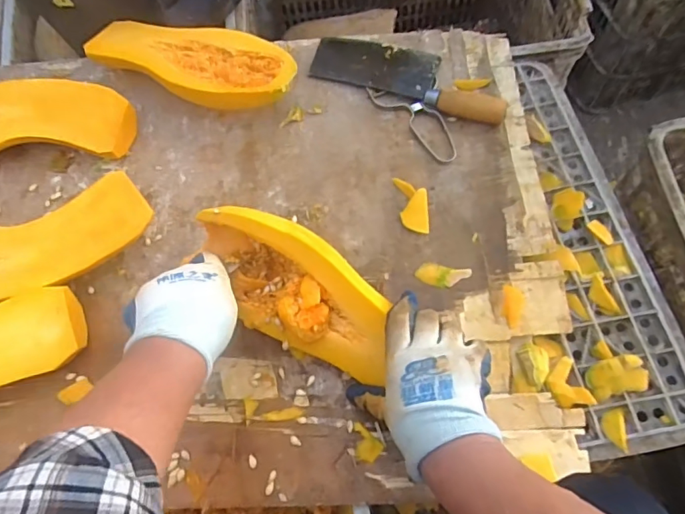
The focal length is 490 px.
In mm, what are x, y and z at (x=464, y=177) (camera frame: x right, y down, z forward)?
(152, -99, 605)

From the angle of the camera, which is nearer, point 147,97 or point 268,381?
point 268,381

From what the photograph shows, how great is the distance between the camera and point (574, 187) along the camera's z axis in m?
0.616

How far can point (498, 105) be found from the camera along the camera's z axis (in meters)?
0.607

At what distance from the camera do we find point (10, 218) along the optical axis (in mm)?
636

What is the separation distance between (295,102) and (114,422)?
1.613 feet

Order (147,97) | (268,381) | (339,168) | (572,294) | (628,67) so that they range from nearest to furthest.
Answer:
(268,381) → (572,294) → (339,168) → (147,97) → (628,67)

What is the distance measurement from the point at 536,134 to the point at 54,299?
62.1cm

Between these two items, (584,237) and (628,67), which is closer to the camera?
(584,237)

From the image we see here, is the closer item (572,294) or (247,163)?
(572,294)

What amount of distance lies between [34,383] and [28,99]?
1.214 ft

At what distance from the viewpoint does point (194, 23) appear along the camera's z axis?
2.379 ft

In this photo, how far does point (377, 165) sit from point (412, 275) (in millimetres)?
157

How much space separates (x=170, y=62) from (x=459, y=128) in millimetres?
396

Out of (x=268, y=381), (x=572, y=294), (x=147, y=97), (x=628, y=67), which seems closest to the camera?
(x=268, y=381)

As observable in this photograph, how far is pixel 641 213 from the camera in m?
0.695

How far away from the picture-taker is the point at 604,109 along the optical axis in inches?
37.23

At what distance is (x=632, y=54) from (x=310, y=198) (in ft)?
2.080

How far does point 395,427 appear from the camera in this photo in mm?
418

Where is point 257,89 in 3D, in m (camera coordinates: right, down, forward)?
(-0.103, -0.203, 0.587)

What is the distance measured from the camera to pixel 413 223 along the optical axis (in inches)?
22.65

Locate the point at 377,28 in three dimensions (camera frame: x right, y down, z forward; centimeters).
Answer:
(6.7, -43.3, 92.6)

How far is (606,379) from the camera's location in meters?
0.520
